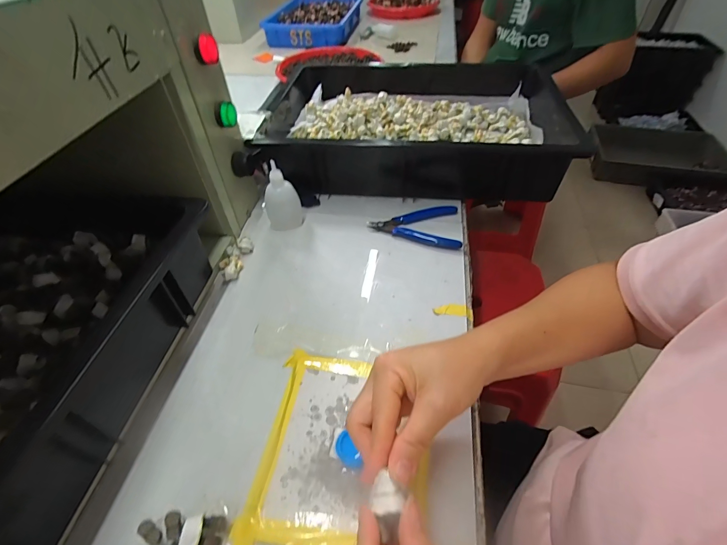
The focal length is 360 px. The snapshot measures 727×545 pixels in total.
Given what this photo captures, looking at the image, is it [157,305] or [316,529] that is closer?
[316,529]

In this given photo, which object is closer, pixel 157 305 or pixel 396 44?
pixel 157 305

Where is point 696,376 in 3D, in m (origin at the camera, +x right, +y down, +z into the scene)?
(0.191, 0.060, 0.204)

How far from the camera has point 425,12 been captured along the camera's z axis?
4.015ft

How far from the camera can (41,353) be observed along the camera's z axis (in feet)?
1.072

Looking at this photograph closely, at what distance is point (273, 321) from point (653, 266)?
0.345 metres

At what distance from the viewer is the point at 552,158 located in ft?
1.474

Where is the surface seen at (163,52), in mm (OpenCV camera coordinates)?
(-178, -197, 316)

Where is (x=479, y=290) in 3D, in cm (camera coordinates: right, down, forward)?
(25.3, 4.0, 77.7)

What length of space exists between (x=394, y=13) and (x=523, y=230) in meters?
0.877

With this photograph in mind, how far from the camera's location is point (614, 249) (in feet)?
5.112

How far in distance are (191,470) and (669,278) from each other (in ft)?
1.314

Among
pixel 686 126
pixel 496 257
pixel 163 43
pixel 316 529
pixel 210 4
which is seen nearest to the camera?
pixel 316 529

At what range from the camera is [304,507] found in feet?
0.868

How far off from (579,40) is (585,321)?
100.5 centimetres

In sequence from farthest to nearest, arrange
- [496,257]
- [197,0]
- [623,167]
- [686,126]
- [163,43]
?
[686,126] > [623,167] > [496,257] > [197,0] > [163,43]

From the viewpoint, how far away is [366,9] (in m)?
1.202

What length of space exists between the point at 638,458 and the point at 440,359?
0.411 ft

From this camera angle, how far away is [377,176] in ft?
1.818

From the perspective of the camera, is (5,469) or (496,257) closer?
(5,469)

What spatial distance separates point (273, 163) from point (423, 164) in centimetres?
22.8

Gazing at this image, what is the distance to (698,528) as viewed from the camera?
6.66 inches

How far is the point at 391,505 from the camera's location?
209 millimetres
